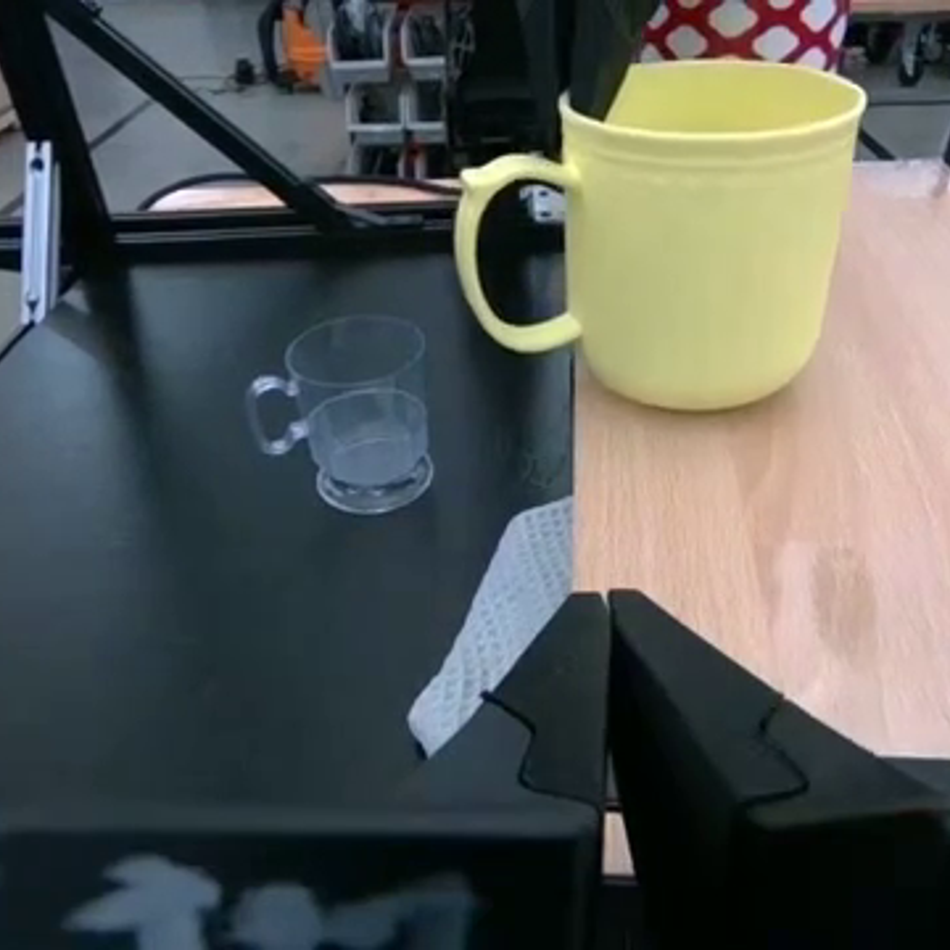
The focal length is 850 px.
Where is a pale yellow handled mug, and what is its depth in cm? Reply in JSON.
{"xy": [705, 180], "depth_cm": 24.1}
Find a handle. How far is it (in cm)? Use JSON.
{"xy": [265, 383], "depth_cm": 51.7}
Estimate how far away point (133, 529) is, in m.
0.458
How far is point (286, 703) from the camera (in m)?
0.363
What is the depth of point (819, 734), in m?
0.067
